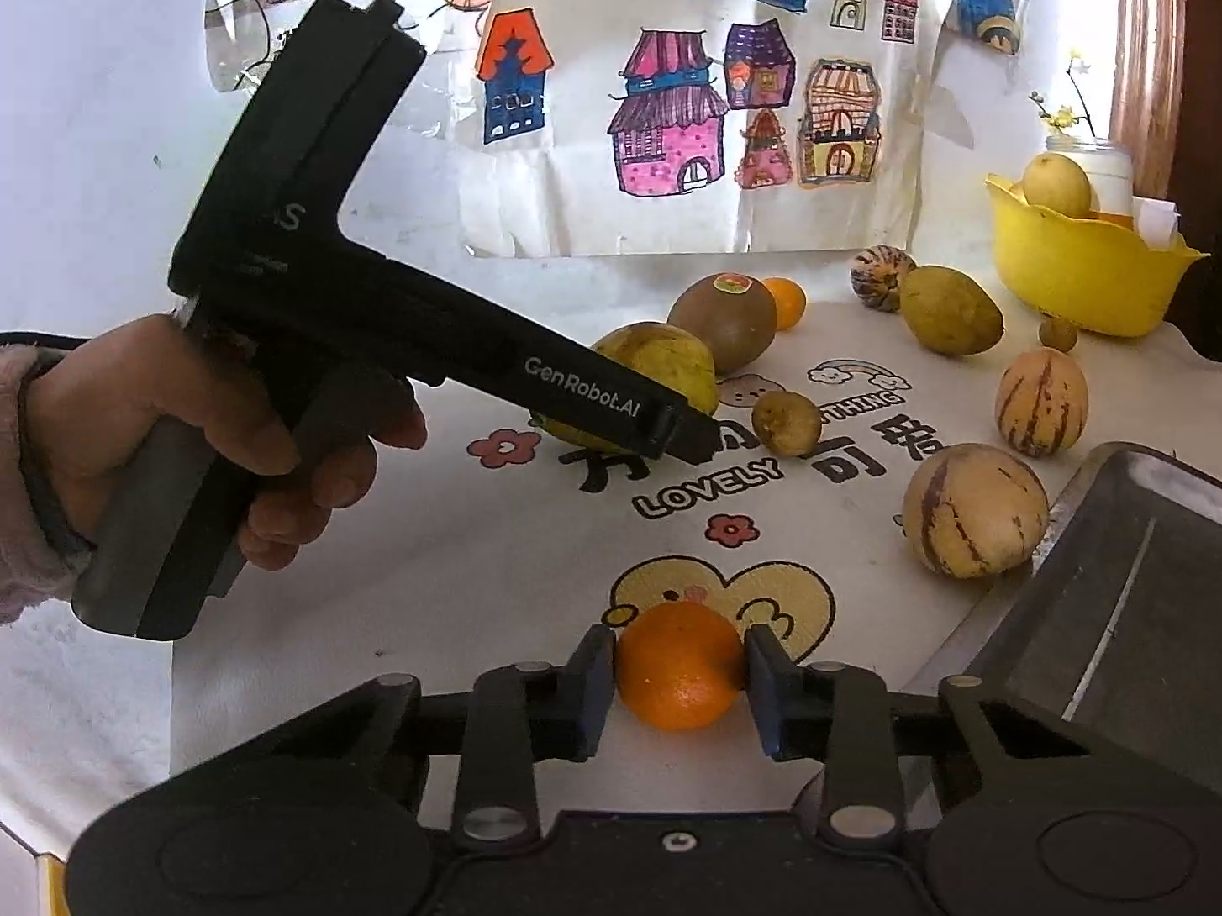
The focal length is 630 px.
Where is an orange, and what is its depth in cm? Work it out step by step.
Pixel: (679, 656)
Edge pixels: (680, 601), (680, 729)
Span in the image = 729 - 601 = 128 px
Actual span ~ 3.2 cm
Depth = focal length * actual span / span in the image = 630 * 3.2 / 128 = 15.8 cm
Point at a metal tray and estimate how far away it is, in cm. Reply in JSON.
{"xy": [1178, 618], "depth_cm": 18.2}
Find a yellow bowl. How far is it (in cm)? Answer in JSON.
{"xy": [1090, 274], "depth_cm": 38.5}
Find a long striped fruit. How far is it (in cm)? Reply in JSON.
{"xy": [973, 508], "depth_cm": 18.1}
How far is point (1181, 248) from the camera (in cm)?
40.1
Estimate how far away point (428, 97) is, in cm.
27.9
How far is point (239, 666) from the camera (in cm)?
16.0
